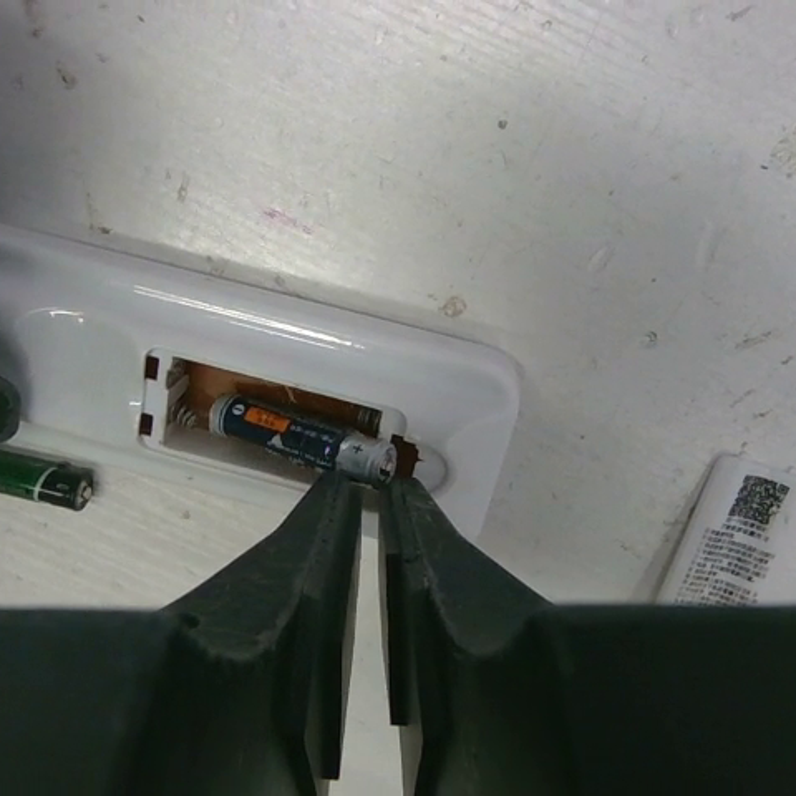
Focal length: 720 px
Operator: Suppose the fingertips of the gripper sit at the origin. Along the camera axes, x right, y down, z forward, where is the remote, in millimetres?
Robot: (-38, -33, -1)
